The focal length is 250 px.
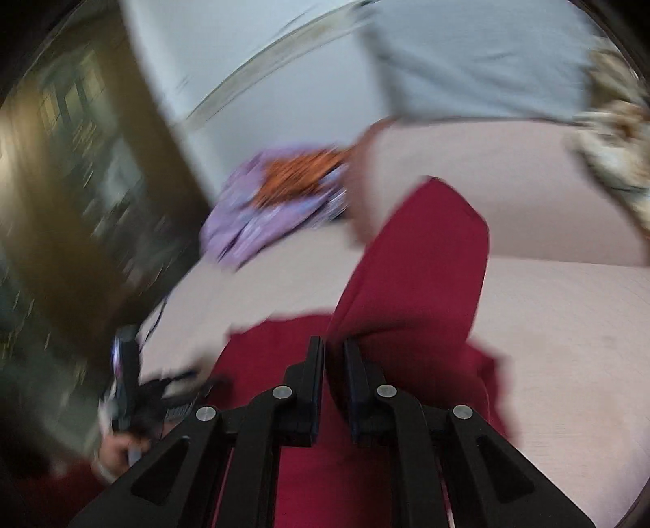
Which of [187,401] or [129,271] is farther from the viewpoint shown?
[129,271]

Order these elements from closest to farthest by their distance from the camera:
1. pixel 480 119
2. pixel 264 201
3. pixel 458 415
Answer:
pixel 458 415, pixel 480 119, pixel 264 201

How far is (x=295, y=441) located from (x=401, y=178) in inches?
17.77

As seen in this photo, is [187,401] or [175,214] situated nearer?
[187,401]

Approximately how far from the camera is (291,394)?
7.5 cm

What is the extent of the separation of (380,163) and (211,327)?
0.475m

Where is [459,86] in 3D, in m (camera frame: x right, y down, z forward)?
(0.258, -0.381, 0.338)

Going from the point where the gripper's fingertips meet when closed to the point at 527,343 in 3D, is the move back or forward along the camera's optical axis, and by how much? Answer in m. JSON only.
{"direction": "forward", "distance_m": 0.098}

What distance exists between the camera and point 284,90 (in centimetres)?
64.0

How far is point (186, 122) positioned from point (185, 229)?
526 millimetres

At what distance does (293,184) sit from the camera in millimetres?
628

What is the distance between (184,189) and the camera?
950mm

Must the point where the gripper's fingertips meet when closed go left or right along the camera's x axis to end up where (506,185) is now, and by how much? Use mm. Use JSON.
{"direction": "right", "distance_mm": 291}

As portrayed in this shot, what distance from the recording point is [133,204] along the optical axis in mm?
770

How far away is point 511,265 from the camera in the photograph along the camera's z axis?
0.333 meters

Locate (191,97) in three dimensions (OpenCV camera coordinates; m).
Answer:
(-0.629, -0.813, 0.780)

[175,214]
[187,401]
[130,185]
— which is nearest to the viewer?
[187,401]

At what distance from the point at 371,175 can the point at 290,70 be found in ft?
1.670

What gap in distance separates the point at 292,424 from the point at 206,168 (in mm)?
1250

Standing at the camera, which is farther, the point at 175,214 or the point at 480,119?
the point at 175,214

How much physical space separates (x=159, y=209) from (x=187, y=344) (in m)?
0.753

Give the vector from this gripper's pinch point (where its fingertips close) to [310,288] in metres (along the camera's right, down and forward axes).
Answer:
(-0.037, -0.013, 0.331)

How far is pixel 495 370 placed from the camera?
0.218m

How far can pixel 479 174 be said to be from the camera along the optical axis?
33.9cm

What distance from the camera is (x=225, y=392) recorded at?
0.281 m

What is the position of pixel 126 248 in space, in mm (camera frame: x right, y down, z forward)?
(-849, -117, 775)

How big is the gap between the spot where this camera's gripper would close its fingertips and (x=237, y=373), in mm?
249
